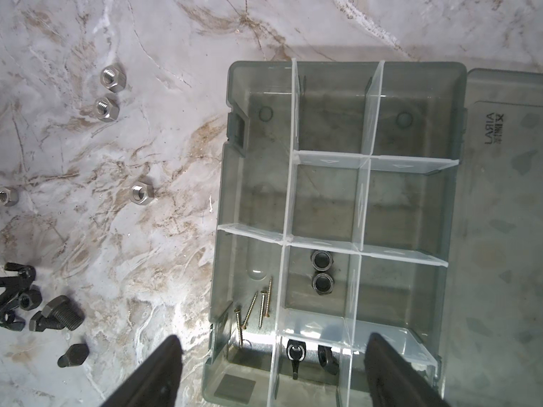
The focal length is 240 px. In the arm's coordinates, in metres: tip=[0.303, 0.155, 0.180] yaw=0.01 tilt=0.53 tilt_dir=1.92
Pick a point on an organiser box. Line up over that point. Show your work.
Organiser box: at (224, 206)
Spot straight below the gripper: (302, 267)
Error right in the picture ~ -0.068 m
Error up in the picture ~ 0.060 m
Picture right, in the arm's axes = (cos(yaw), sin(yaw)) = (cos(0.01), sin(0.01)) = (1.000, 0.010)
Picture up, in the arm's axes = (-sin(yaw), cos(yaw)) = (-0.010, 1.000)
Move = error right * picture right + error up * picture up = -0.068 * (1.000, 0.010) + 0.060 * (-0.010, 1.000) = (-0.069, 0.059) m
Target = tip + move = (0.303, 0.155) + (-0.069, 0.059) = (0.234, 0.214) m
Distance to move = sqrt((-0.069)**2 + 0.059**2) = 0.091 m
Lined up before the move (within 0.02 m)? 0.091 >= 0.02, so no
